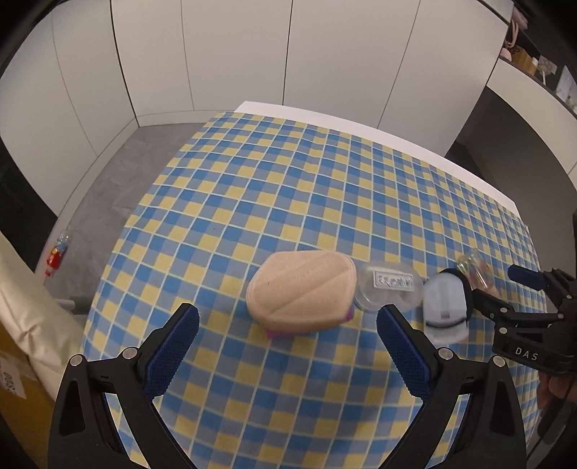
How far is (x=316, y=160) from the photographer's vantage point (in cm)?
22.2

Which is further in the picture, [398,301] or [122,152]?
[122,152]

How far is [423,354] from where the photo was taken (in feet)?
0.211

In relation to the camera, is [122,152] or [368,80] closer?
[368,80]

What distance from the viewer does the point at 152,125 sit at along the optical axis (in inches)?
39.65

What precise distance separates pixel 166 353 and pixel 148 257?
4.28 inches

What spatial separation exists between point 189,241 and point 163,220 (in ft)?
0.117

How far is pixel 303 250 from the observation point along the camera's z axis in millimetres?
168

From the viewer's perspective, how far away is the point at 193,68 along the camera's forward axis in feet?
2.354

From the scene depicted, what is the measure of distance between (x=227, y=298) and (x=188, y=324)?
0.051 metres

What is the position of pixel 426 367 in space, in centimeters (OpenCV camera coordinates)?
(4.9, 4.4, 5.8)

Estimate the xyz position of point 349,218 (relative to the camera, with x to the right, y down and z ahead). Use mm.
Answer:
(54, -23, 188)

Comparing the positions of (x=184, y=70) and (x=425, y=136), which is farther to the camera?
(x=425, y=136)

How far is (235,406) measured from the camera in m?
0.111

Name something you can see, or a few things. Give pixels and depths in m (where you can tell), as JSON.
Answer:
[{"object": "clear round case", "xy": [388, 287]}, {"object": "beige pouch", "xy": [301, 290], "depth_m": 0.121}, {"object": "checked tablecloth", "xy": [289, 188], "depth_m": 0.198}]

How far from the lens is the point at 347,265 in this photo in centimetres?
13.0

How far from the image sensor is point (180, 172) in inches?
7.89

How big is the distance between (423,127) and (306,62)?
25.15 inches
